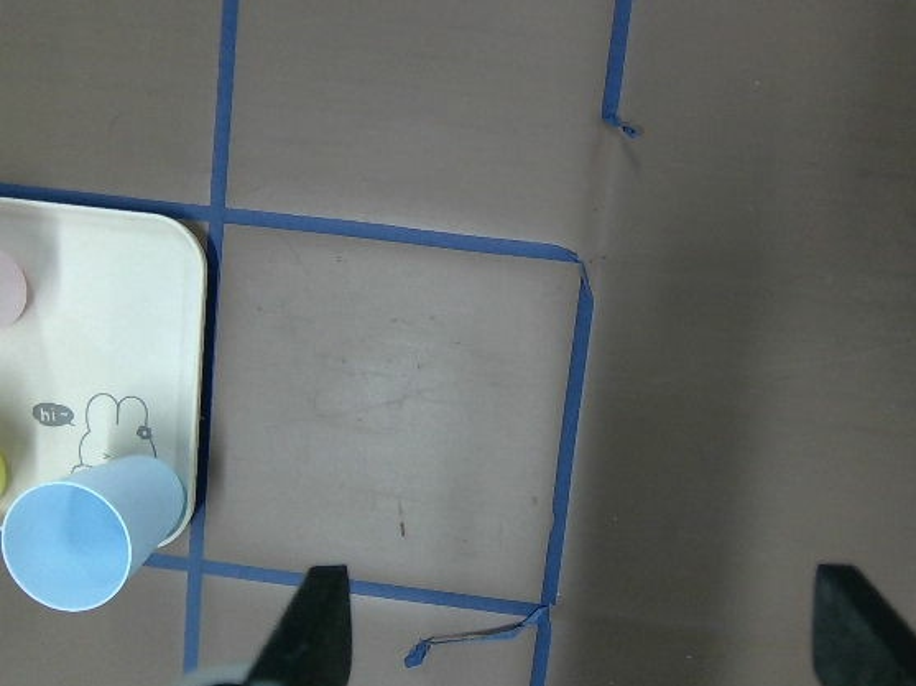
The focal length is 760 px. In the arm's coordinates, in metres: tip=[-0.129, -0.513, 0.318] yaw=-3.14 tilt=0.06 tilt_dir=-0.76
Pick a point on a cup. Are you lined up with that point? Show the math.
Cup: at (83, 532)
Where the gripper would land: (574, 357)
Offset right in the image ≈ -0.311 m
Offset up in the image ≈ -0.104 m
Image right, in the arm's axes = (cos(yaw), sin(yaw)) = (cos(-3.14), sin(-3.14)) = (-1.000, -0.002)
Image up, in the arm's axes = (-sin(yaw), cos(yaw)) = (0.002, -1.000)
Move = offset right * image right + offset up * image up = -0.311 * (-1.000, -0.002) + (-0.104) * (0.002, -1.000) = (0.311, 0.105) m
New position = tip + move = (-0.129, -0.513) + (0.311, 0.105) = (0.182, -0.408) m
Length of the move = sqrt(0.311^2 + 0.105^2) = 0.328 m
Lined up (within 0.02 m)? 0.328 >= 0.02, so no
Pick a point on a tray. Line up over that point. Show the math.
Tray: at (101, 359)
Where the gripper would land: (574, 357)
Offset right in the image ≈ -0.310 m
Offset up in the image ≈ 0.002 m
Image right, in the arm's axes = (cos(yaw), sin(yaw)) = (cos(-3.14), sin(-3.14)) = (-1.000, -0.002)
Image up, in the arm's axes = (-sin(yaw), cos(yaw)) = (0.002, -1.000)
Move = offset right * image right + offset up * image up = -0.310 * (-1.000, -0.002) + 0.002 * (0.002, -1.000) = (0.310, -0.001) m
New position = tip + move = (-0.129, -0.513) + (0.310, -0.001) = (0.181, -0.514) m
Length of the move = sqrt(0.310^2 + (-0.001)^2) = 0.310 m
Lined up already (within 0.02 m)? 0.310 >= 0.02, so no
